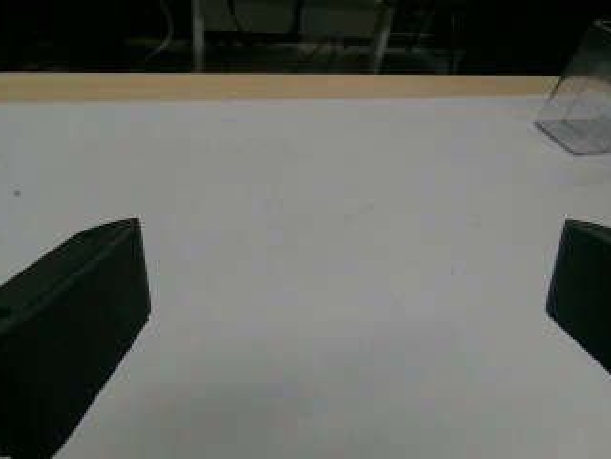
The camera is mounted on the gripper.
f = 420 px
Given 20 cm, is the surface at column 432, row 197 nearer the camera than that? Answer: No.
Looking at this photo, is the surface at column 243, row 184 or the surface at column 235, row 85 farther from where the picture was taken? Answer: surface at column 235, row 85
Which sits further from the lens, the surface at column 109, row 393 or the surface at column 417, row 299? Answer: surface at column 417, row 299
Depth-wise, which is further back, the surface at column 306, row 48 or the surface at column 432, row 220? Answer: surface at column 306, row 48
